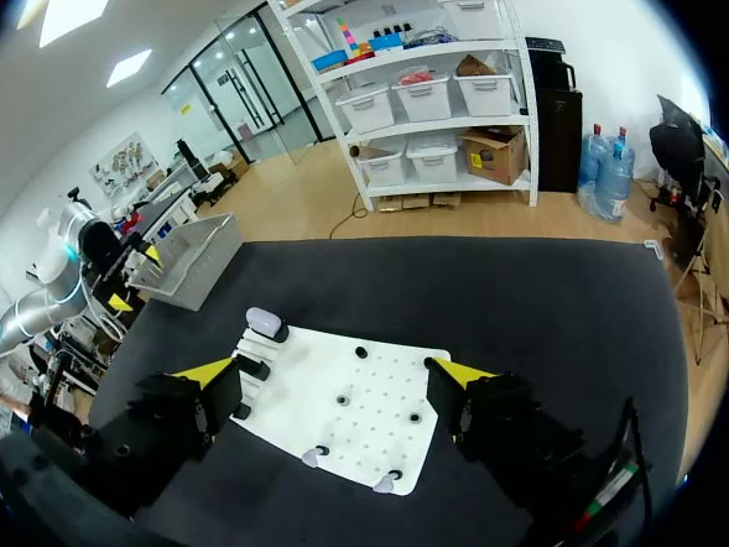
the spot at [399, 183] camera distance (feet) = 5.4
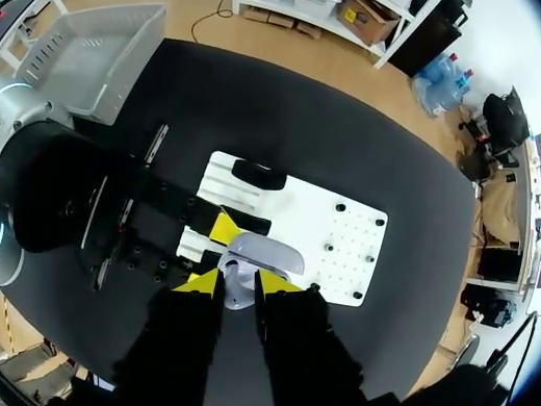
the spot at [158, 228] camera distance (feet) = 0.9
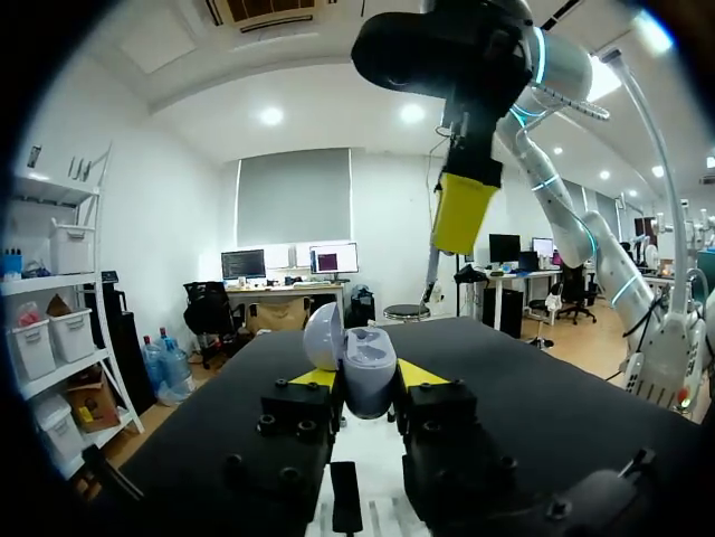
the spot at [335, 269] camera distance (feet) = 8.8
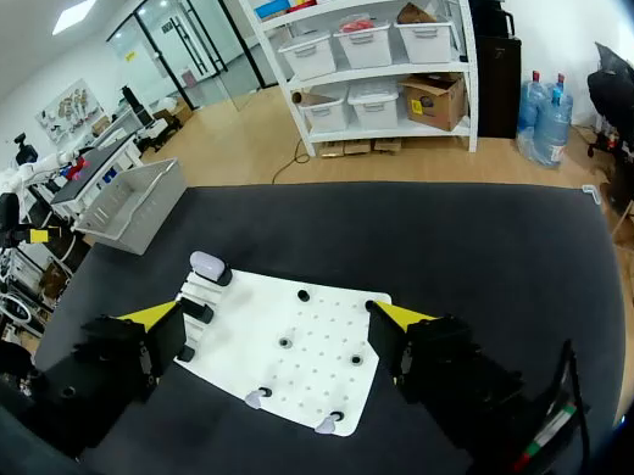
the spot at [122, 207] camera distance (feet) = 2.1
